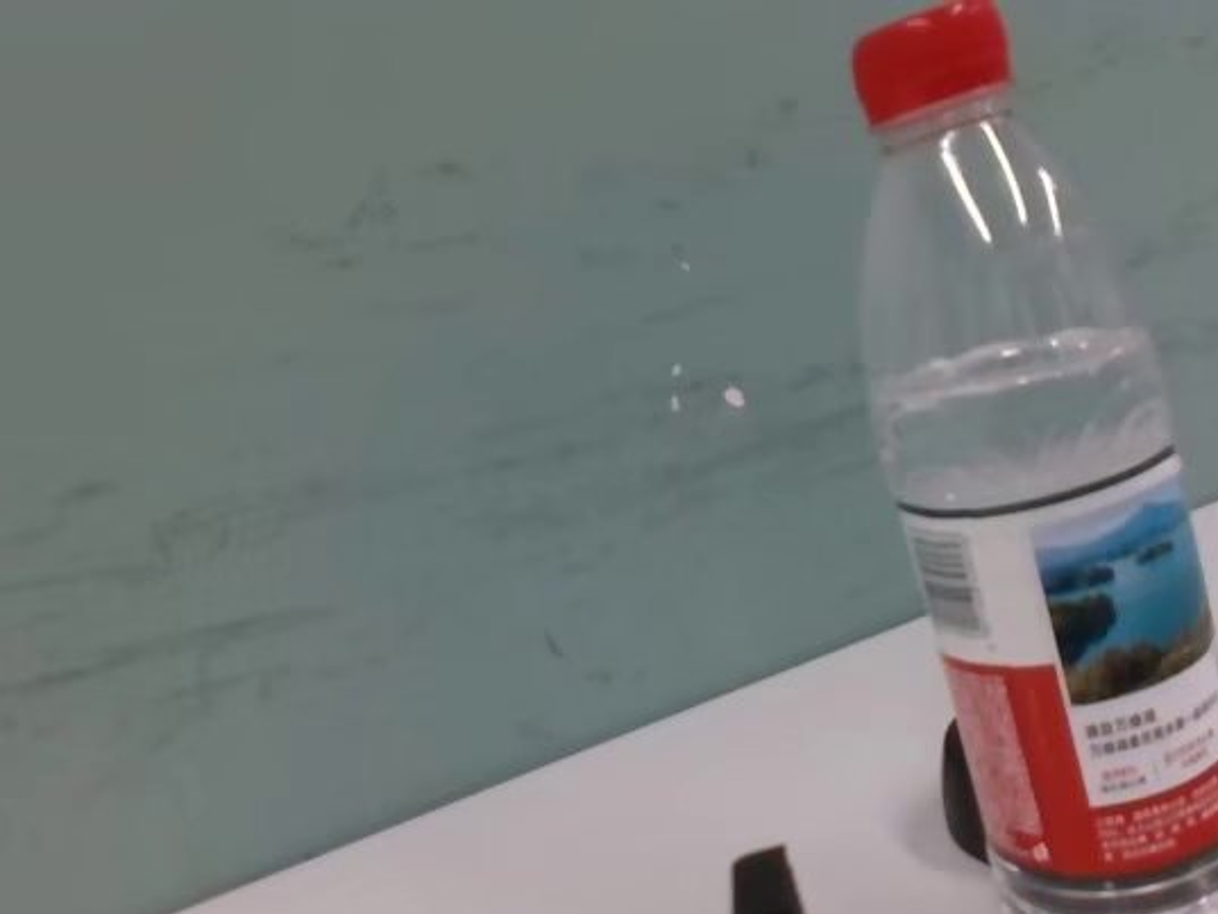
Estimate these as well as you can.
the label longest visible dimension: 87 mm
width (the label): 58 mm
distance camera to the label: 288 mm
